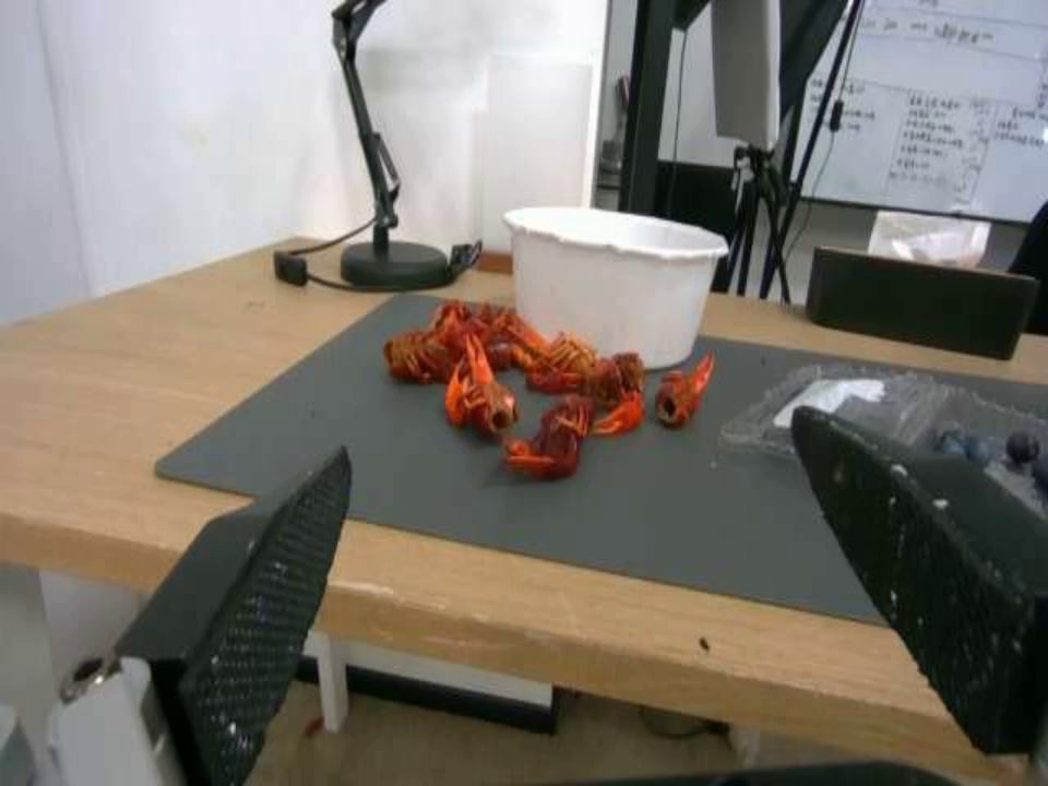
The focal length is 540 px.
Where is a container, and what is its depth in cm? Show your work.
Pixel: (617, 280)
Endpoints: (513, 263), (704, 304)
Apparent span = √((704 - 513)² + (304 - 263)²) = 195 px
Real span ≈ 18.2 cm
Distance from the camera = focal length × real span / apparent span = 540 × 18.2 / 195 = 50.4 cm
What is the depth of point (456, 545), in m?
0.278
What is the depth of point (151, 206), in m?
0.895
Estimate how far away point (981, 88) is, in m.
2.130
